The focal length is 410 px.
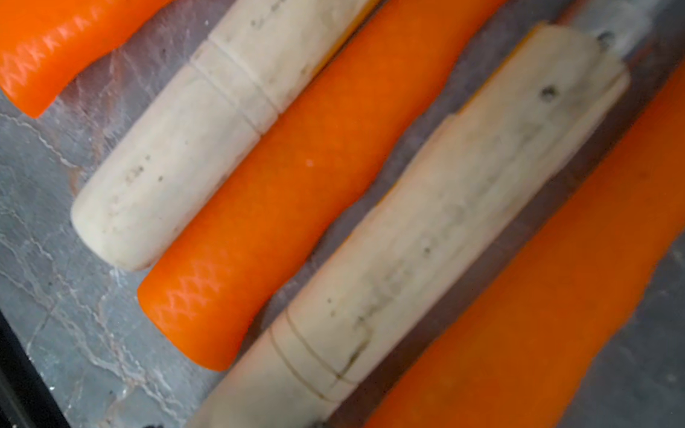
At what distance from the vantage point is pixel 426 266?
0.090 meters

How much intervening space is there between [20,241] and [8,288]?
1.7 cm

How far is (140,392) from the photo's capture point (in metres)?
0.118

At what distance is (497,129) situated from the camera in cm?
8.9

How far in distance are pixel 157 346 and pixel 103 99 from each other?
0.074 metres

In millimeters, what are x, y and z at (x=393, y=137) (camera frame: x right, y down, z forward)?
(10, -16, 97)

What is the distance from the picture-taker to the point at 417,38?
9.2 centimetres

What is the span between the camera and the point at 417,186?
0.299ft

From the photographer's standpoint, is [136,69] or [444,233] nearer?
[444,233]

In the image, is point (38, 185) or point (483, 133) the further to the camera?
point (38, 185)

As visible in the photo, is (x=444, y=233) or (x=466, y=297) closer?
(x=444, y=233)

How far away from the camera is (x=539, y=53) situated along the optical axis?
89 millimetres

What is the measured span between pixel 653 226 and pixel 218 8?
10.8 centimetres

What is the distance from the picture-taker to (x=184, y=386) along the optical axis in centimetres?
11.7

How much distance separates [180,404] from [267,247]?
0.062 metres

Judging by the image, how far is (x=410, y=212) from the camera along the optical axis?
9.0 cm

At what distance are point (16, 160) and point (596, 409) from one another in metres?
0.175

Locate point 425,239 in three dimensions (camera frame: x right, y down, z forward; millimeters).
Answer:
(15, 5, 90)

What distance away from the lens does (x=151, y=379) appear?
117 millimetres

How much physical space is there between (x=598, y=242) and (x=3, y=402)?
0.178 meters

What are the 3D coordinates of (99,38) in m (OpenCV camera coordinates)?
(-0.063, -0.043, 0.094)
